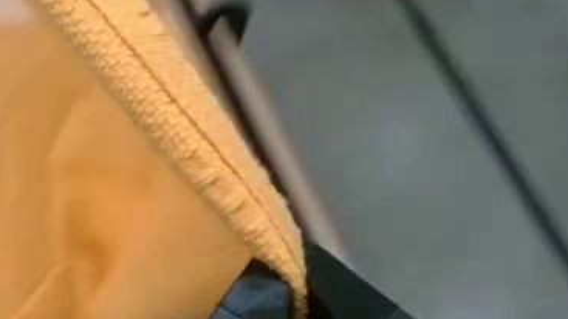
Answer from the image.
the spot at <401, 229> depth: 4.9 ft
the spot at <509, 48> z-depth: 6.6 ft
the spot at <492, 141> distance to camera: 5.8 ft
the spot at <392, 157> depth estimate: 5.3 ft
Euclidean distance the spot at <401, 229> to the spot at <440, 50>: 2.4 ft
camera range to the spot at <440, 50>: 6.2 ft
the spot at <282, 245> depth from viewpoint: 0.3 ft
